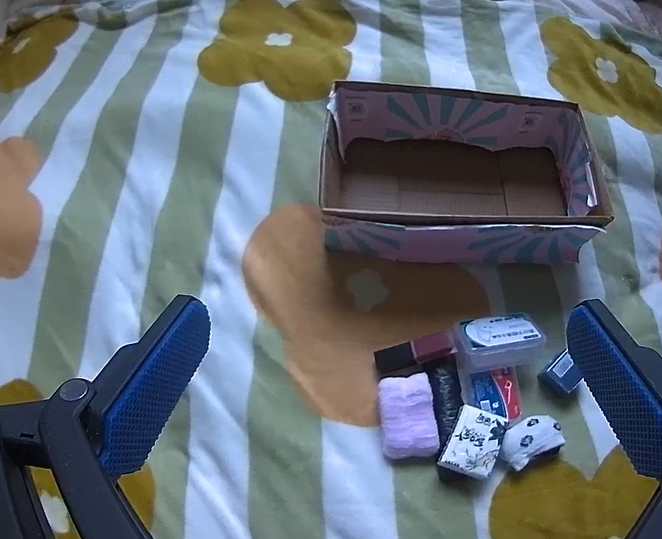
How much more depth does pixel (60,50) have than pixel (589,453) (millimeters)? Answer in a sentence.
Depth-wise, pixel (60,50) exceeds pixel (589,453) by 255 millimetres.
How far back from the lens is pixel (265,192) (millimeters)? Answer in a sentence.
Pixel (265,192) lies at roughly 516 millimetres from the camera.
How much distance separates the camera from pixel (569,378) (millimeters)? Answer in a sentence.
Relative to the camera, pixel (569,378) sits at a depth of 391 millimetres.
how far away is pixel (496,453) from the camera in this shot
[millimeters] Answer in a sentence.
Measured from the camera, pixel (496,453) is 347 millimetres away.
